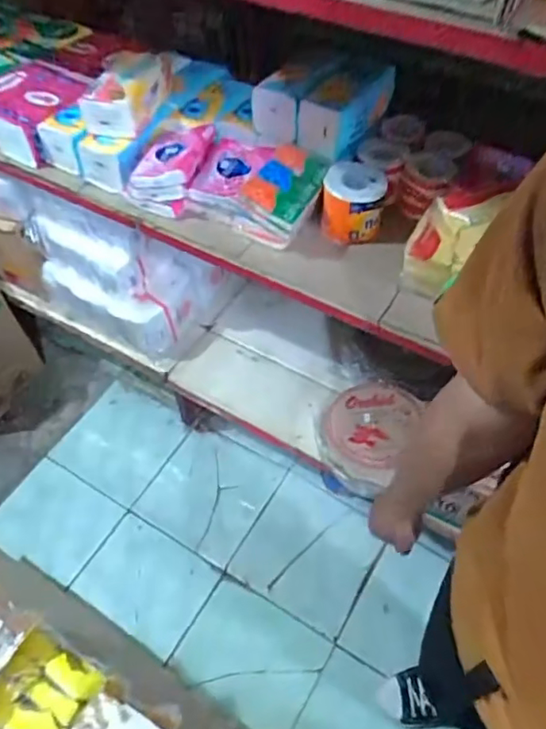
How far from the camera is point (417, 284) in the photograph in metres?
0.875

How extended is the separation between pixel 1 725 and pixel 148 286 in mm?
829

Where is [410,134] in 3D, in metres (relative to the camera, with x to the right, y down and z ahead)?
(0.252, -0.421, 1.064)

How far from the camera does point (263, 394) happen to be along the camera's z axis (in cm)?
130.4

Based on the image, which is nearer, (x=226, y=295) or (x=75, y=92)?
(x=75, y=92)

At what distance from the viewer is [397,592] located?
126.1 centimetres

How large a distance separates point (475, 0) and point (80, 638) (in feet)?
4.149

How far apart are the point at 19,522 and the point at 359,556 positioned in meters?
0.795

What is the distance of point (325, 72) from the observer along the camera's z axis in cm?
95.4

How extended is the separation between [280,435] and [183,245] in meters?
0.463

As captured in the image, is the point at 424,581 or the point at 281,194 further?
the point at 424,581

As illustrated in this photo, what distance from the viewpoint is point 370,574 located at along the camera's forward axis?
4.278 feet

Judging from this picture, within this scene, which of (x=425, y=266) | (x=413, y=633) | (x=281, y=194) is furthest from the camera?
(x=413, y=633)

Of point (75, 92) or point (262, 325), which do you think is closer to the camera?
point (75, 92)

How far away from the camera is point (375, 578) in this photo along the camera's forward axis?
1.290m

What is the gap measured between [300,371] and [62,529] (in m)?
0.677

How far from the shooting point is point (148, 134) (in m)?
0.996

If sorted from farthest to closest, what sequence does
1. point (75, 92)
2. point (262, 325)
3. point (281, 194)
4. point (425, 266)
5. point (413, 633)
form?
point (262, 325), point (413, 633), point (75, 92), point (281, 194), point (425, 266)

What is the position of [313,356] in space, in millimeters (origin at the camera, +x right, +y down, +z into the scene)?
(91, -17, 1321)

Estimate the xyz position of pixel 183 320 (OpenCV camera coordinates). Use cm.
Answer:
(-20.6, -10.2, 134.2)

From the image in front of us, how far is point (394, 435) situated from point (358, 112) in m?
0.611

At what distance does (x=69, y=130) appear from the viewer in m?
1.015

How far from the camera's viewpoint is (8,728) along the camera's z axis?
0.852m
